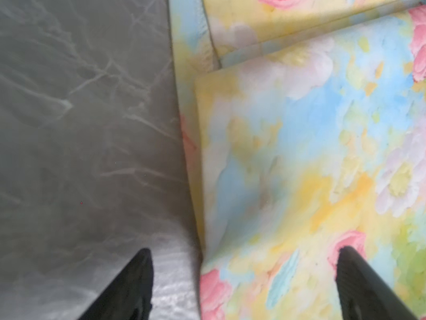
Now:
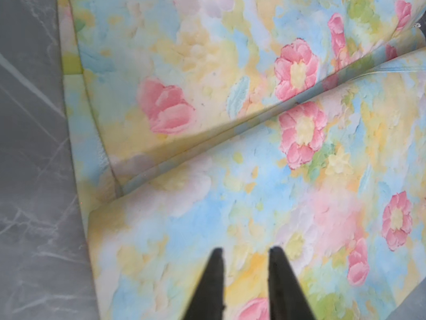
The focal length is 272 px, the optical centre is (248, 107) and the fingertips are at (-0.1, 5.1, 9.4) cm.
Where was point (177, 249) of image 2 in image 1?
[288, 142]
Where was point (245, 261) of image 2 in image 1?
[352, 178]
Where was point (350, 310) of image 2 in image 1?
out of view
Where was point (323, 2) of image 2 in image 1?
out of view
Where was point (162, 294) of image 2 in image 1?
[268, 191]
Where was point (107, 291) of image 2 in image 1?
[214, 168]
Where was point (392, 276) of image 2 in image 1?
out of view
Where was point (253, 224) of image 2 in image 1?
[366, 137]
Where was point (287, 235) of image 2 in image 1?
[396, 163]
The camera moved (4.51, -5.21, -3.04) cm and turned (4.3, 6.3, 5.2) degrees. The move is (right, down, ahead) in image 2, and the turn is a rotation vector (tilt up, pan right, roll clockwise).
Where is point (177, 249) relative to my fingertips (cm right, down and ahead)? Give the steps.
Same point in image 1: (288, 142)
Lens distortion: small
With the camera's turn undone = (288, 142) rotated by (-4.3, -6.3, -5.2) degrees = (262, 160)
Disparity in y = 160 - 249 = -89 px
Pixels from centre = 160 - 107 = 53 px
Depth = (focal length · move down - pixels from centre · move ahead) / disparity = (272 · (-5.21) - 53 · (-3.04)) / (-89) = (-1417.12 - (-161.12)) / (-89) = -1256 / (-89) = 14.1 cm
Right of the camera ≈ -3.7 cm
Down from the camera ≈ 6.9 cm
Offset = (right, down, depth) - fingertips = (-3.7, 6.9, 14.1) - (-0.1, 5.1, 9.4) = (-3.6, 1.8, 4.7) cm
Between the fingers? no
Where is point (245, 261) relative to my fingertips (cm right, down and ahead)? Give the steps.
Same point in image 1: (352, 178)
Lens distortion: small
With the camera's turn undone = (352, 178) rotated by (-4.3, -6.3, -5.2) degrees = (328, 189)
Disparity in x = 328 - 245 = 83 px
Pixels from centre = 328 - 248 = 80 px
Depth = (focal length · move right - pixels from centre · move ahead) / disparity = (272 · 4.51 - 80 · (-3.04)) / 83 = (1226.72 - (-243.2)) / 83 = 1469.92 / 83 = 17.7 cm
Right of the camera ≈ -0.2 cm
Down from the camera ≈ 9.3 cm
Offset = (right, down, depth) - fingertips = (-0.2, 9.3, 17.7) - (-0.1, 5.1, 9.4) = (-0.1, 4.2, 8.3) cm
Between the fingers? no
